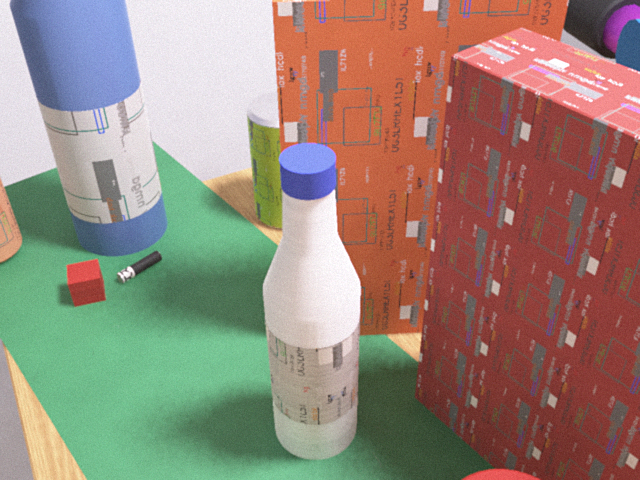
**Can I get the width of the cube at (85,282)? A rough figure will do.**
29 mm

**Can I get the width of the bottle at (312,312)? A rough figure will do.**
57 mm

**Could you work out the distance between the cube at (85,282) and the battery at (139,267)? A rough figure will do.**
55 mm

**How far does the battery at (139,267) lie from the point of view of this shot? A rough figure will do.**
652 mm

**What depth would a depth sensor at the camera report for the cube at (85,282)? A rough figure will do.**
613 mm

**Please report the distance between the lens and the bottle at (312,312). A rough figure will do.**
413 mm

